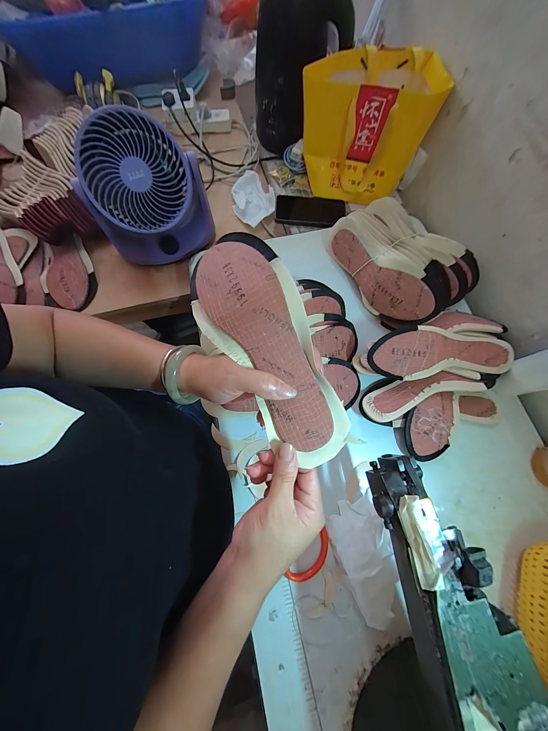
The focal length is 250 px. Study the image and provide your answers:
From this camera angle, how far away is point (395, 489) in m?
0.241

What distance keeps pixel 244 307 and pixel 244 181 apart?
0.570m

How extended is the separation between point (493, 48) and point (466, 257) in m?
0.298

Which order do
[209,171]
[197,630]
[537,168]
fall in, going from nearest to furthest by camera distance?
1. [197,630]
2. [537,168]
3. [209,171]

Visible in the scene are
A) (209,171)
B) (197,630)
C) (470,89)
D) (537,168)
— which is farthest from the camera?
(209,171)

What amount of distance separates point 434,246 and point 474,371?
23.2cm

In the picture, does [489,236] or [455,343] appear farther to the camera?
[489,236]

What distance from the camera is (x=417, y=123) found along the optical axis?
0.466 metres

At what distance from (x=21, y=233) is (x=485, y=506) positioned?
1.036 meters

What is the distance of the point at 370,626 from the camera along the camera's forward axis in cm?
33.0

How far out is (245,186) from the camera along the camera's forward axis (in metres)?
0.625

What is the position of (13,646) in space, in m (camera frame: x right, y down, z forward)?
(-0.207, 0.223, 0.200)

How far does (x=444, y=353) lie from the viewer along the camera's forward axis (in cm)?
38.0

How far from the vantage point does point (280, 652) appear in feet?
1.079

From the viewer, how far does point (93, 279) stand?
1.784ft

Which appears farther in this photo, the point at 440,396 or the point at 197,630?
the point at 440,396

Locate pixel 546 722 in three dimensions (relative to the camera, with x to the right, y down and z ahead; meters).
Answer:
(0.192, 0.250, 0.178)

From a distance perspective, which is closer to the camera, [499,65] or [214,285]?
[214,285]

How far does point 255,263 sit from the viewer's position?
9.52 inches

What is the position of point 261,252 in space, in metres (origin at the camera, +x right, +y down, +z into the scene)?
(-0.013, -0.110, 0.246)

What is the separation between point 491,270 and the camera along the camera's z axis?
1.471 ft

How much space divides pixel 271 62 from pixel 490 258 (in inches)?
26.28

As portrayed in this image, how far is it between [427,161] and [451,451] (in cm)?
58.6
